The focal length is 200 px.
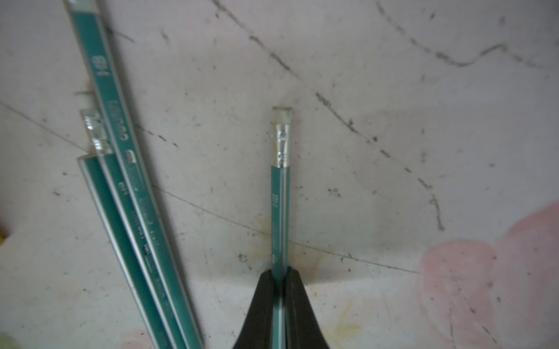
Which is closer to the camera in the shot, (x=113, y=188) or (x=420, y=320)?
(x=113, y=188)

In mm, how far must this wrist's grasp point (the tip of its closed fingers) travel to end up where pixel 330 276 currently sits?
26

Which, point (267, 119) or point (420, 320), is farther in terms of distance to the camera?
point (420, 320)

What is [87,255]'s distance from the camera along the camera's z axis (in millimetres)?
92

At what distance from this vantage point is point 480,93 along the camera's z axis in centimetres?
6.9

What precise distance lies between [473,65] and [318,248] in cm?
8.6

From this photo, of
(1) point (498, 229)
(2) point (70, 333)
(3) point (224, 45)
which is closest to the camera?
(3) point (224, 45)

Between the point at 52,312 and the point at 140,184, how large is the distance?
9.9cm

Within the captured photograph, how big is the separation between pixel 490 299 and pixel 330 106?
0.130m

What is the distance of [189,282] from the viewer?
0.320 ft

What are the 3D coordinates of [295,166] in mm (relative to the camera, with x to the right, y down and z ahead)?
(8, -2, 78)

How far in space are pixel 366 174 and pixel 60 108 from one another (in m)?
0.117

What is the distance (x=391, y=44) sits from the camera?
64 mm

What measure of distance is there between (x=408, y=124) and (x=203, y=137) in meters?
0.077

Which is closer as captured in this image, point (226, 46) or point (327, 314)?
point (226, 46)

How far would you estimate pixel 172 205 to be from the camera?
8.3 centimetres

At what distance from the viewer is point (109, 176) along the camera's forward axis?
74 mm

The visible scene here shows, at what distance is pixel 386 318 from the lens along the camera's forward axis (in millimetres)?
107

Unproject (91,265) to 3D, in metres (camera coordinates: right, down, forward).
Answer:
(-0.089, 0.043, 0.094)

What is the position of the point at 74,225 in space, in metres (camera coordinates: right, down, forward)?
(-0.090, 0.023, 0.087)

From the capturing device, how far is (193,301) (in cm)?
10.2

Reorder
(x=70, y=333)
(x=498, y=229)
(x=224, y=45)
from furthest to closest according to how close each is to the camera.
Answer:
(x=70, y=333), (x=498, y=229), (x=224, y=45)

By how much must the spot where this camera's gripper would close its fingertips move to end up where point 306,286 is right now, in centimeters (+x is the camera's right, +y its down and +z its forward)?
(1.4, 0.4, 0.4)

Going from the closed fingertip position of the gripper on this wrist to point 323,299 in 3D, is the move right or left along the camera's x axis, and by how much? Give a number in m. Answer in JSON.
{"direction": "right", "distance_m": 0.024}

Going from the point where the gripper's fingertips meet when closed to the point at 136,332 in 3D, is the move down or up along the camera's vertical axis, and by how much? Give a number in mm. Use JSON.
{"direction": "down", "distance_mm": 35}

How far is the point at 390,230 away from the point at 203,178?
0.084m

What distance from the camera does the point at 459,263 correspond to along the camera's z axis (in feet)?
0.310
